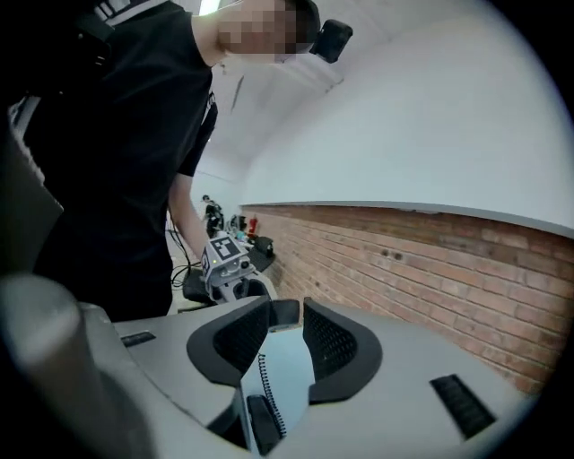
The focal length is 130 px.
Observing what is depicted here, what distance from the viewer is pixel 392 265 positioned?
536mm

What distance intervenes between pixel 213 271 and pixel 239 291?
0.071 meters

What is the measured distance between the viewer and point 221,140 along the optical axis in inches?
120.61

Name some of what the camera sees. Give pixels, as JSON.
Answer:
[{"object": "coiled cord", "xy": [266, 385]}]

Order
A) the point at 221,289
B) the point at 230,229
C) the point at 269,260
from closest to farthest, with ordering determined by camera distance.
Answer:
the point at 221,289 → the point at 269,260 → the point at 230,229

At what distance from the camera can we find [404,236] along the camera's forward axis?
51.5 centimetres

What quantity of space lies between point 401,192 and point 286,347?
0.768 meters

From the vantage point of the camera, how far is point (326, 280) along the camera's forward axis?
33.57 inches

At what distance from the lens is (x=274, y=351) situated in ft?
1.247

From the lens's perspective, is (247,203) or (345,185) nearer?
(345,185)

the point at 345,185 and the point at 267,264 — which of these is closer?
the point at 345,185

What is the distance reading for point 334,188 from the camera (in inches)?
32.37

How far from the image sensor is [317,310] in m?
0.085

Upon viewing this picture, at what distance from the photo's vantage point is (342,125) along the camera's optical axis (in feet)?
2.840

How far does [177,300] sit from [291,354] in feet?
4.844

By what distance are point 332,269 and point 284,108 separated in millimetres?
2569

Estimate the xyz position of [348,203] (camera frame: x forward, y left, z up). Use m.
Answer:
(0.723, -0.344, 0.147)

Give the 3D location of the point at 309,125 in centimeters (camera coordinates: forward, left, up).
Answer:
(132.9, -25.7, 119.9)
